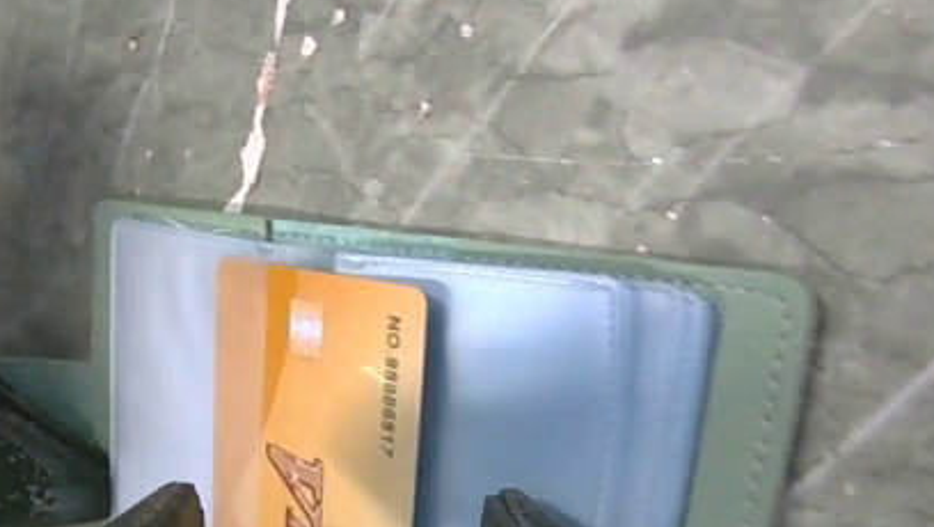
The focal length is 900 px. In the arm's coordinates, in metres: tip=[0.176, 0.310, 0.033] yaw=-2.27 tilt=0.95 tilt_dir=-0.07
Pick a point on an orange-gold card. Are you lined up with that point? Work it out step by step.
Orange-gold card: at (321, 351)
Spot straight below the gripper: (405, 483)
Offset right in the image ~ -0.019 m
Offset up in the image ~ 0.022 m
Image right, in the arm's axes = (cos(yaw), sin(yaw)) = (cos(-2.27), sin(-2.27)) = (-0.644, -0.765)
Image up, in the arm's axes = (-sin(yaw), cos(yaw)) = (0.765, -0.644)
Move = offset right * image right + offset up * image up = -0.019 * (-0.644, -0.765) + 0.022 * (0.765, -0.644) = (0.029, 0.000) m
Goal = tip + move = (0.176, 0.310) + (0.029, 0.000) = (0.205, 0.310) m
Length of the move = sqrt(0.029**2 + 0.000**2) = 0.029 m
Lined up (within 0.02 m)? 0.029 >= 0.02, so no
